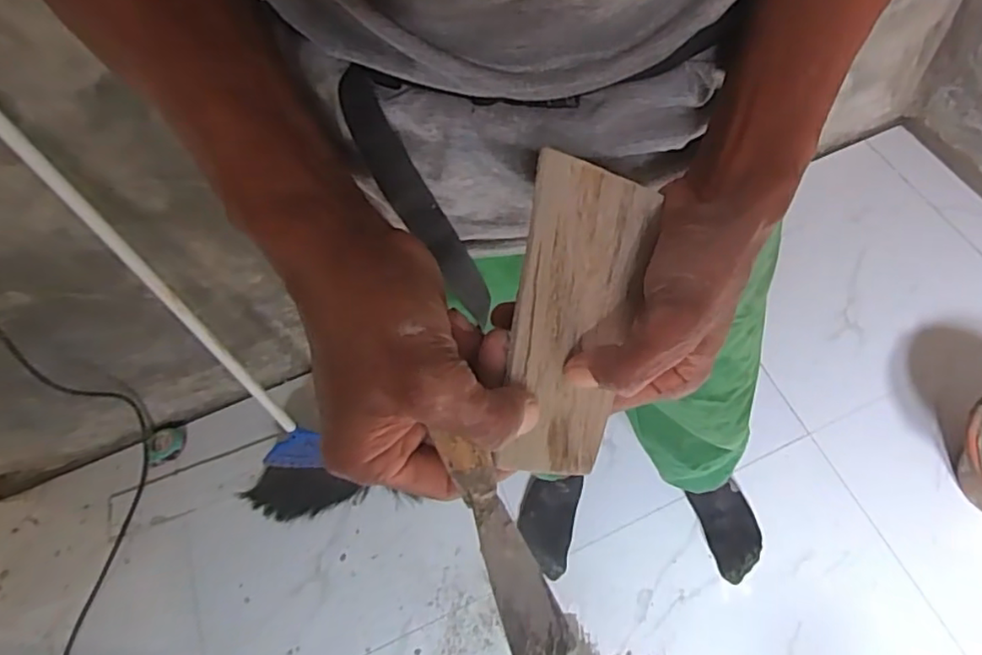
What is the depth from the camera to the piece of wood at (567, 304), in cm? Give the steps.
Edges: (600, 167), (550, 475)
Real span parallel to the image plane: about 15.6 cm
Span in the image = sqrt((600 - 550)^2 + (475 - 167)^2) = 312 px
Focal length: about 620 px
Depth = focal length * real span / span in the image = 620 * 15.6 / 312 = 31.0 cm
